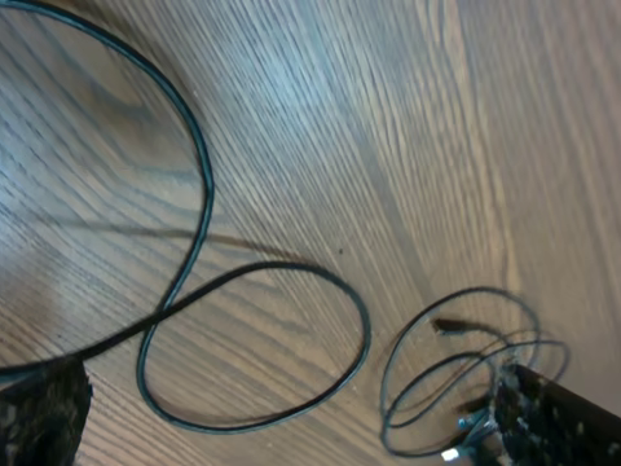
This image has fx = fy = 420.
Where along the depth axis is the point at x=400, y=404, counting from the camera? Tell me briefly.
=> It's roughly 0.373 m from the lens.
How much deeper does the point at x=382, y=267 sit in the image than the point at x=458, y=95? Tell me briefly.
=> The point at x=382, y=267 sits 0.044 m further back.
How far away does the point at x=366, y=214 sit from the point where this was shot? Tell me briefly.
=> Somewhere near 0.262 m.
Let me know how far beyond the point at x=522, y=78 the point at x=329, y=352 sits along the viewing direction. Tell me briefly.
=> The point at x=329, y=352 sits 0.057 m further back.
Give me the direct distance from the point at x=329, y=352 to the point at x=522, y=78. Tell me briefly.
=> It comes to 0.219 m.
